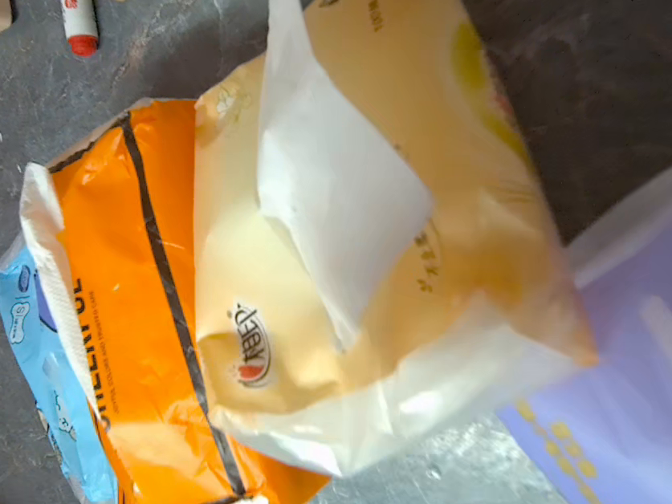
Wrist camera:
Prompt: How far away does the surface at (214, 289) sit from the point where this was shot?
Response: 162mm

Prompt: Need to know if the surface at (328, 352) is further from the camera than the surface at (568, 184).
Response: no

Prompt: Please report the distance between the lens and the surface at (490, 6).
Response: 188mm

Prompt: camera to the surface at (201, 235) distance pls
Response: 173mm

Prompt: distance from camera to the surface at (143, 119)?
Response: 190mm

